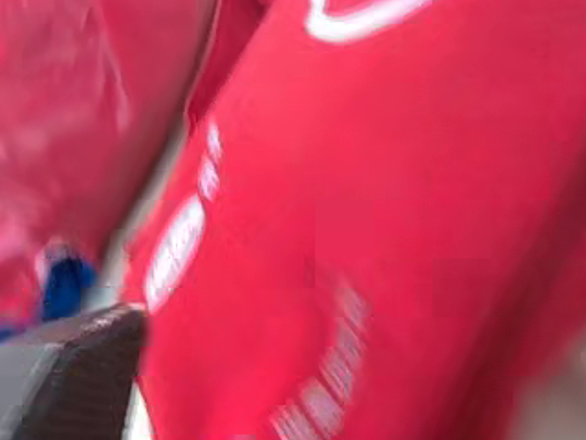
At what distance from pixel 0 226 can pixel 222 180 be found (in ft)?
0.691

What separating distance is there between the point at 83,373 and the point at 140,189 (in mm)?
302

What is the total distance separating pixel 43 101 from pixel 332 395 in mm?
260

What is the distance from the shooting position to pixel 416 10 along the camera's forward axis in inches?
5.34

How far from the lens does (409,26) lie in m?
0.135

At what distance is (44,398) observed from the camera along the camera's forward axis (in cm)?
6.7

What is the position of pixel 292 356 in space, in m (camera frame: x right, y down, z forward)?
(0.000, 0.025, 0.130)

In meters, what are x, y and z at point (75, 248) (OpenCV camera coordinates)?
(-0.106, 0.014, 0.355)

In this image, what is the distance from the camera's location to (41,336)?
80mm

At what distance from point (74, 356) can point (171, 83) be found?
28.0cm

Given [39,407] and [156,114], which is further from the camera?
[156,114]

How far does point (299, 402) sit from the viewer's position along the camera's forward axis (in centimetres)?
12.4

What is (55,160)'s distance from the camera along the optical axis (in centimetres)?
34.0

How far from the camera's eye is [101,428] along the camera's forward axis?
3.14 inches

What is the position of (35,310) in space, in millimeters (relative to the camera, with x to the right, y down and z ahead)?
(-122, 43, 341)

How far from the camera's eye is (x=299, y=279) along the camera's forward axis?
0.448ft

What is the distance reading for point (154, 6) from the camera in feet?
1.040

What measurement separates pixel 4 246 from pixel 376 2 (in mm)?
253

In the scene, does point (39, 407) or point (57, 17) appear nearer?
point (39, 407)

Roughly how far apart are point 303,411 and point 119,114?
0.241 m
